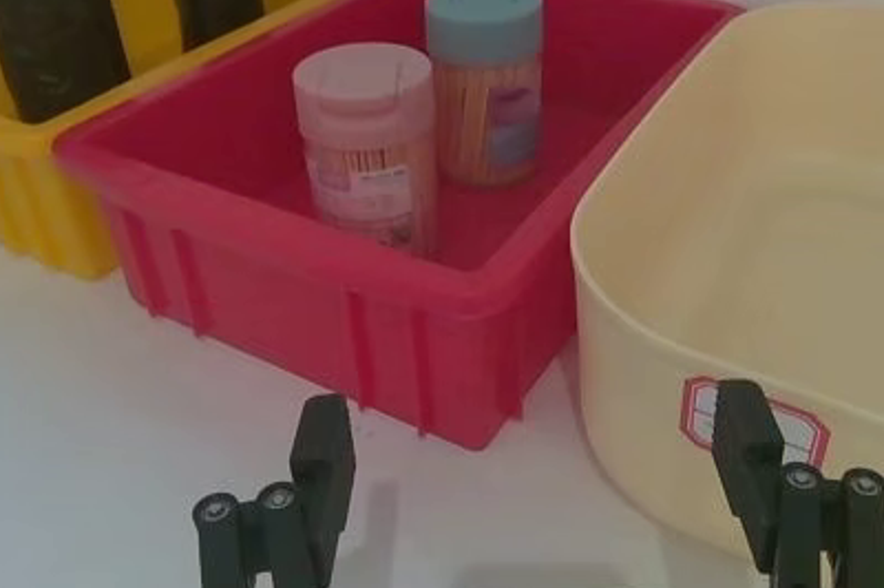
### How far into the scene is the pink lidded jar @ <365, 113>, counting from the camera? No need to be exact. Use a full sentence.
In camera coordinates, the pink lidded jar @ <365, 113> has a depth of 29 centimeters.

